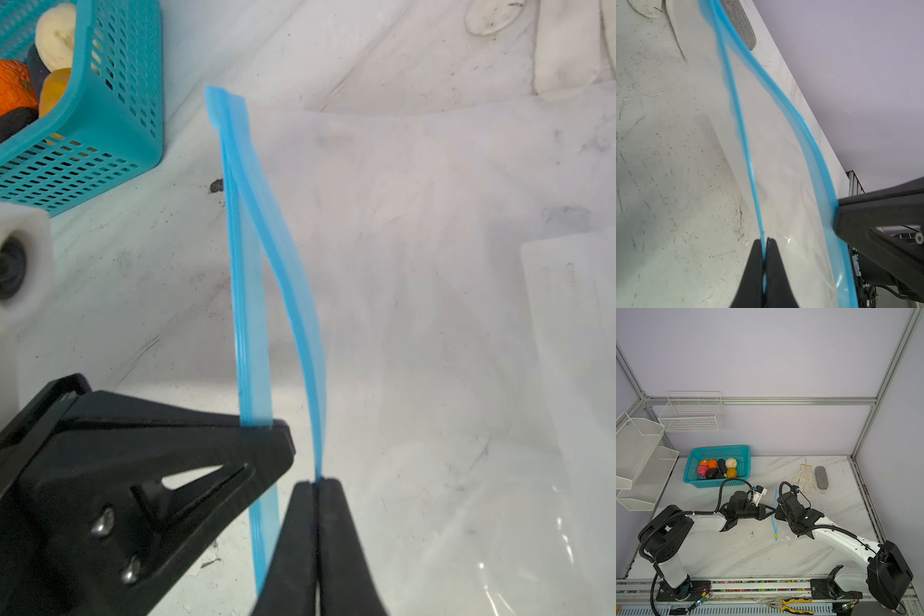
Tell me the distance from the viewpoint to the spot at pixel (x=543, y=156). Roughly is fine.
Roughly 8 inches
Distance from the spot at pixel (x=557, y=240) to the spot at pixel (x=180, y=11)? Roughly is fine.
Roughly 16 inches
Of the spot at pixel (x=180, y=11) and the spot at pixel (x=465, y=417), which is a longer way from the camera?
The spot at pixel (x=180, y=11)
Give me the range from the camera to the spot at pixel (x=557, y=240). Roughly is fine.
Roughly 8 inches
Say the depth of the spot at pixel (x=540, y=583). Roughly is fine.
Roughly 7 inches
What's the range from the camera to the spot at pixel (x=340, y=459)? Roughly is fine.
Roughly 9 inches
